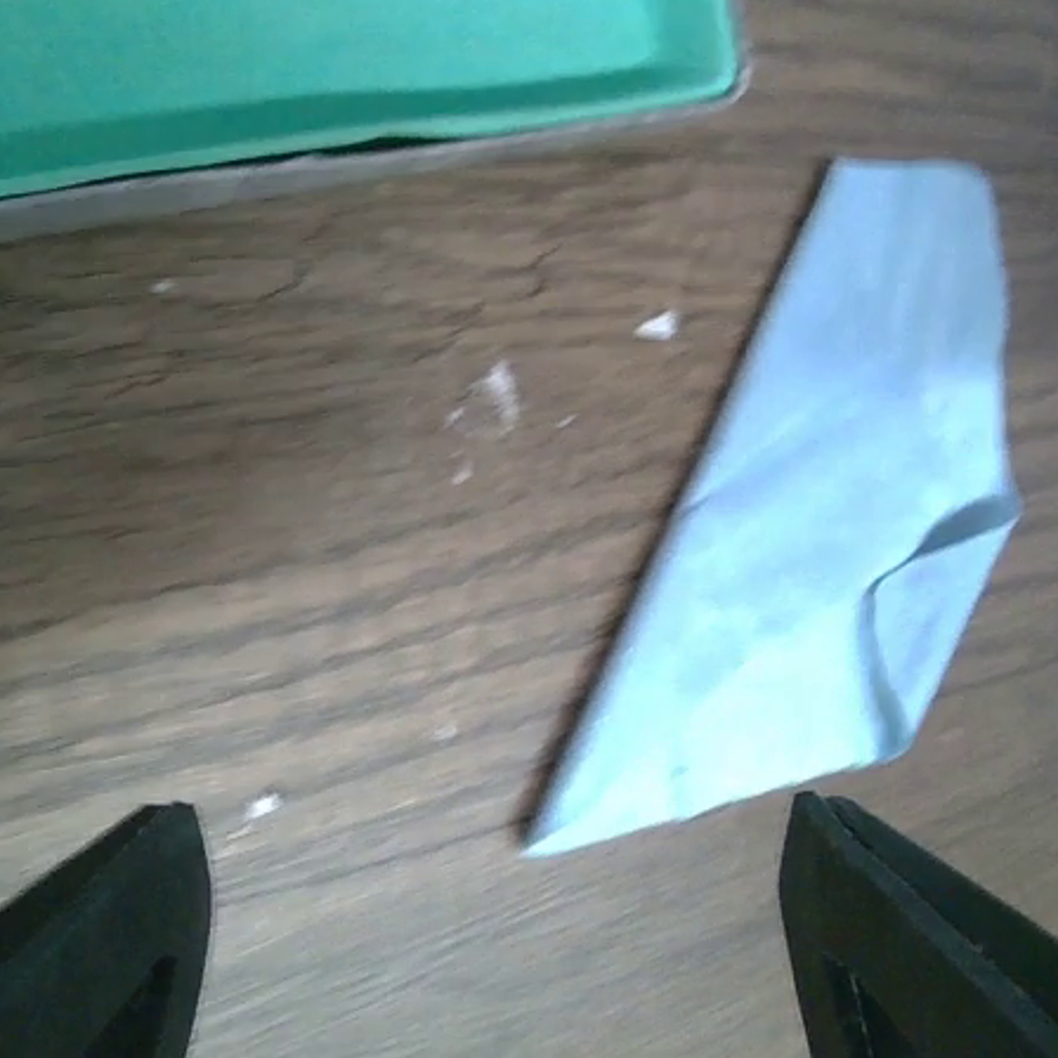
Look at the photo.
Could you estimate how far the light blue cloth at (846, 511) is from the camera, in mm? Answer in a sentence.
The z-distance from the camera to the light blue cloth at (846, 511) is 207 millimeters.

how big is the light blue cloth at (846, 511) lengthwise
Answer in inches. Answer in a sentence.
End to end, the light blue cloth at (846, 511) spans about 6.2 inches.

